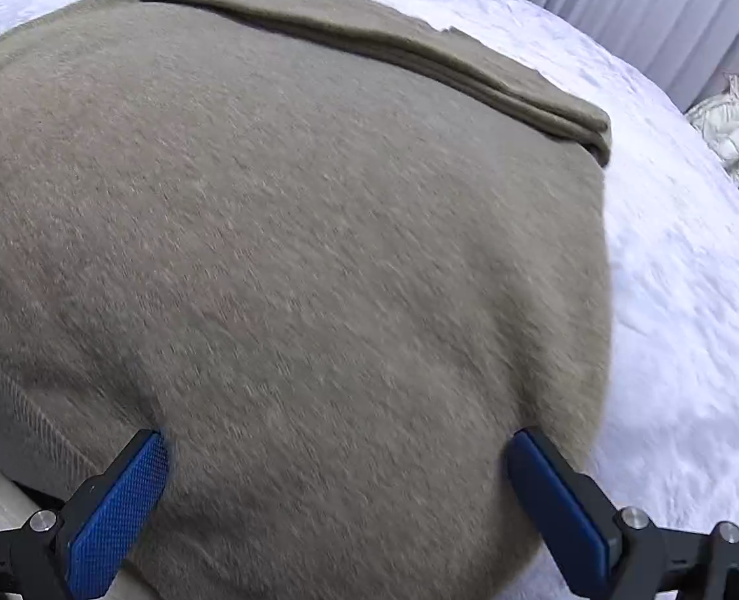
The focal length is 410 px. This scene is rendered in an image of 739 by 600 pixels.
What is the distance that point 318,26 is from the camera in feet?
0.701

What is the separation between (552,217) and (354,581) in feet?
0.494

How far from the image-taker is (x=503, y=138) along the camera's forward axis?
189 millimetres

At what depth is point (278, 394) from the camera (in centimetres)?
9.4

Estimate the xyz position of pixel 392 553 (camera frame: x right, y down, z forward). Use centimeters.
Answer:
(0.7, 6.1, 8.5)

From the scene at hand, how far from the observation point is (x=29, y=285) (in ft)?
0.282

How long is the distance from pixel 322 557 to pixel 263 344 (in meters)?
0.055

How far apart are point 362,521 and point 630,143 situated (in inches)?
17.88

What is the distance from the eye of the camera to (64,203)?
9.8 cm

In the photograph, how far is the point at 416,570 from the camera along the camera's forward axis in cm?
8.4

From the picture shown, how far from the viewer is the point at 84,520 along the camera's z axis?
0.057 meters

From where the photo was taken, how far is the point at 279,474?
0.087 metres

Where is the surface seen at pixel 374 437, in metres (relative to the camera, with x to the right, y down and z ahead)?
(0.001, 0.033, 0.094)

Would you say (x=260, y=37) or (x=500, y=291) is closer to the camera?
(x=500, y=291)

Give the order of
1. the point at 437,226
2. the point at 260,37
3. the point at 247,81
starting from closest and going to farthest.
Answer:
the point at 437,226, the point at 247,81, the point at 260,37

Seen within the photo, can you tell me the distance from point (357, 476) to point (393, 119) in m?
0.143

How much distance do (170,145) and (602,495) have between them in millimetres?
165

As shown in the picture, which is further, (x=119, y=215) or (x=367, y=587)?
(x=119, y=215)

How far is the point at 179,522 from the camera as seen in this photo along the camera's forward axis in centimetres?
8.4

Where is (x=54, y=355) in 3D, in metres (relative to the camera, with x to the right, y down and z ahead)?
(-0.085, 0.014, 0.085)

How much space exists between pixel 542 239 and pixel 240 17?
247 mm

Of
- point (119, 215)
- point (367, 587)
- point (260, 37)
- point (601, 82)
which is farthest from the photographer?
point (601, 82)

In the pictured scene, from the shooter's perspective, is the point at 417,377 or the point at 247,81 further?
the point at 247,81
